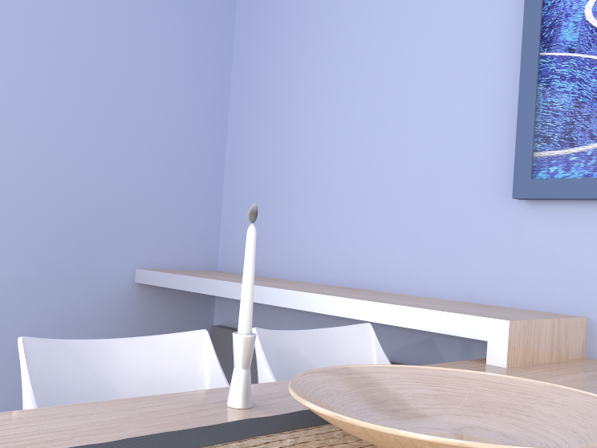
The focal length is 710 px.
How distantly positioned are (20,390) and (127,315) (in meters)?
0.55

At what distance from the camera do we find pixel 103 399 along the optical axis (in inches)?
57.8

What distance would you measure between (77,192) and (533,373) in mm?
1973

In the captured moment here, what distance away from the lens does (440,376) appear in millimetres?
1227

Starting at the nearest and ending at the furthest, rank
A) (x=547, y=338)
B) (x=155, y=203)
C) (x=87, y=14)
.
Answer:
1. (x=547, y=338)
2. (x=87, y=14)
3. (x=155, y=203)

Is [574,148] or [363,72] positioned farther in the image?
[363,72]

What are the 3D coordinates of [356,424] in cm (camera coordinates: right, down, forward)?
(7, 23, 82)

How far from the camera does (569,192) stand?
217cm

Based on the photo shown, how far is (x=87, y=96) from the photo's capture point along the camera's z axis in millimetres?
2973

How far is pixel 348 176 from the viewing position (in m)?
2.90

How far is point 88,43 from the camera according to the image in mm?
2970

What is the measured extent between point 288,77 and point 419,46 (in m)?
0.72

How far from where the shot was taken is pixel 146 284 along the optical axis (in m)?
3.20

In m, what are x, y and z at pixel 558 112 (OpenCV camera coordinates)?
(0.80, -0.34, 2.21)

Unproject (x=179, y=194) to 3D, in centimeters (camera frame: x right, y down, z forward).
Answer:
(-56, -14, 331)

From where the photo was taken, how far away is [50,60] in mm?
2859

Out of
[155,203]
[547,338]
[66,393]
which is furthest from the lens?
[155,203]

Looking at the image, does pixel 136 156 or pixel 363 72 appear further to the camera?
pixel 136 156

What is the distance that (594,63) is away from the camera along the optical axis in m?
2.14

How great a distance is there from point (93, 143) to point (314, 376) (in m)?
2.16

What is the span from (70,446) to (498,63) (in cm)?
201

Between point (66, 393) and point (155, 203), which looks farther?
point (155, 203)

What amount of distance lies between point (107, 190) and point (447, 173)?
1.44 meters
